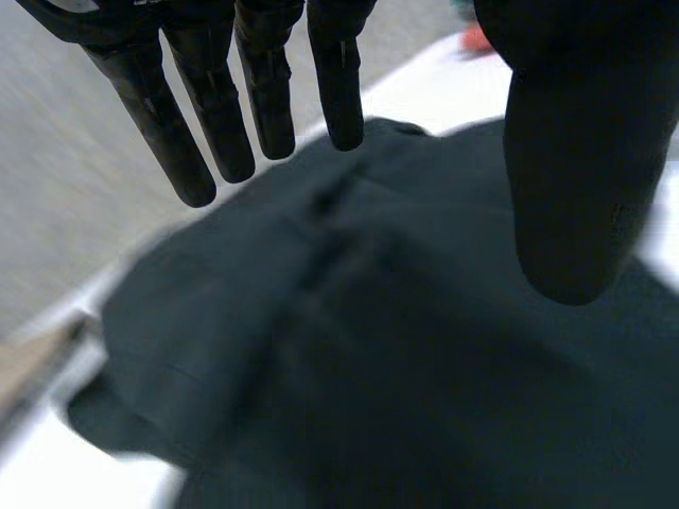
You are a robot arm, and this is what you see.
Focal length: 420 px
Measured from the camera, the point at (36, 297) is 25 inches away.
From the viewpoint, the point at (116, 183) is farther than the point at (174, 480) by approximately 17 inches.
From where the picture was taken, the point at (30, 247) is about 24 inches away.
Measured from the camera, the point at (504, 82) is 20 inches away.
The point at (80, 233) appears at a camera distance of 26 inches.
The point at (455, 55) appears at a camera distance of 29 inches.
